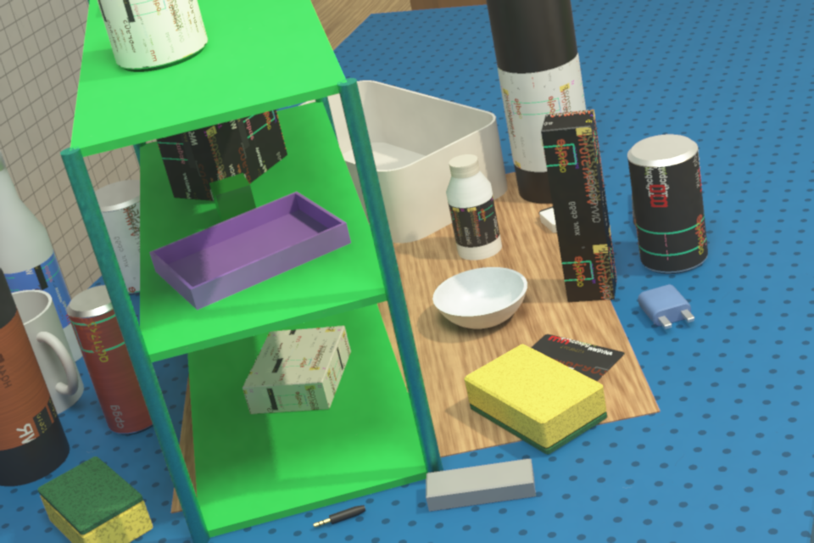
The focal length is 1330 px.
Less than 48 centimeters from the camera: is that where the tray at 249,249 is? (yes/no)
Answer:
No.
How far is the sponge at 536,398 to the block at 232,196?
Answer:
31 centimeters.
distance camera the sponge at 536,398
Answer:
109 centimeters.
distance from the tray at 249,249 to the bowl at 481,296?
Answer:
29 centimeters.
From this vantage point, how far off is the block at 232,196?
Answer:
115 centimeters.
